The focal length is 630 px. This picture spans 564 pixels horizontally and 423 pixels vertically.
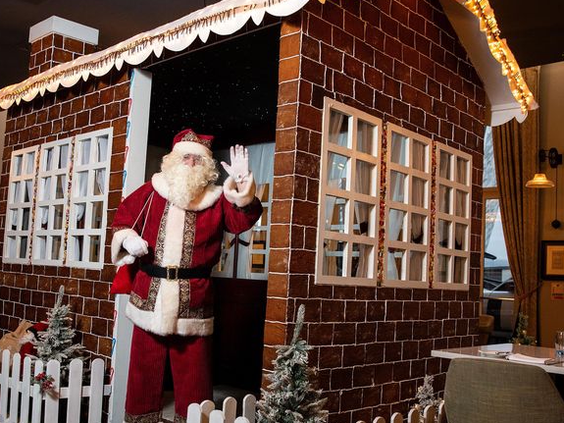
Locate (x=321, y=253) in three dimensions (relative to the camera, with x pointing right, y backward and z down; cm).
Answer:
(20, -330, 22)

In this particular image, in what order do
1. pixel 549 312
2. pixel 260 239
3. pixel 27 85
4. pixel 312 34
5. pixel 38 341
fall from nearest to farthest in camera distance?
pixel 312 34, pixel 38 341, pixel 27 85, pixel 260 239, pixel 549 312

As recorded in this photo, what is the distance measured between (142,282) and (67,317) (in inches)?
41.6

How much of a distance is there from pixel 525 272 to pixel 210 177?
235 inches

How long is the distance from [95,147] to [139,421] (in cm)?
205

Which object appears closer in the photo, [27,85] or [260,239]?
[27,85]

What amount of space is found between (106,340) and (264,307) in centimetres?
149

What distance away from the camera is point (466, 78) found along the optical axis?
4839mm

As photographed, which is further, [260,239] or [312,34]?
[260,239]

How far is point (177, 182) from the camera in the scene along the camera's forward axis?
358 cm

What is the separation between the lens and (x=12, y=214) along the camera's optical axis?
541 cm

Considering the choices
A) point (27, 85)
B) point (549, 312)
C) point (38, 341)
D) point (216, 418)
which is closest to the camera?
point (216, 418)

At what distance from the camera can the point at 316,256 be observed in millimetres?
3283

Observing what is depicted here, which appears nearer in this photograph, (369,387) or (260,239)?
(369,387)

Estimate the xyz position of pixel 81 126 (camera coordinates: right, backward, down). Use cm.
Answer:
(-154, -474, -66)

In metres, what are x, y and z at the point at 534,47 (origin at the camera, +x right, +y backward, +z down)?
(2.75, -7.13, -1.79)

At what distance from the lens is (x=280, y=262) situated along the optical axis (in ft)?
10.3

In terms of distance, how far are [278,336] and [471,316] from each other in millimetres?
2251

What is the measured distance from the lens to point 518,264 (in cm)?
846

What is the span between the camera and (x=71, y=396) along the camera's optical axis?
3.89 m

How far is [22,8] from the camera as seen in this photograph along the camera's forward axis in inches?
255

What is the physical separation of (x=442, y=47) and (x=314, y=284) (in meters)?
2.22

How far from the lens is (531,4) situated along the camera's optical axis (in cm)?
601
